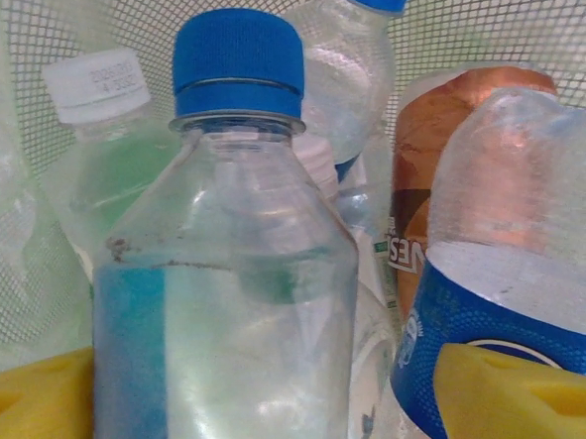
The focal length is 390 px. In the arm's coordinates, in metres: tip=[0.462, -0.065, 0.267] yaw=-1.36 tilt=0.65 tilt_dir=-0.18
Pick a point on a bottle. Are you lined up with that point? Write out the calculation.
Bottle: pixel (225, 274)
Going straight down, the gripper lands at: (275, 365)
Gap right in the picture ≈ -0.017 m
Gap up in the picture ≈ 0.021 m
Picture right, in the arm's axes = (cos(yaw), sin(yaw)) = (cos(-1.36), sin(-1.36)) = (0.209, -0.978)
Picture up, in the arm's axes = (-sin(yaw), cos(yaw)) = (0.978, 0.209)
Move = gap right × picture right + gap up × picture up = -0.017 × (0.209, -0.978) + 0.021 × (0.978, 0.209) = (0.017, 0.021) m
Target = tip + move = (0.462, -0.065) + (0.017, 0.021) = (0.479, -0.044) m
Length of the move = √(0.017² + 0.021²) = 0.027 m
Lined up (within 0.02 m)? 0.027 ≥ 0.02, so no
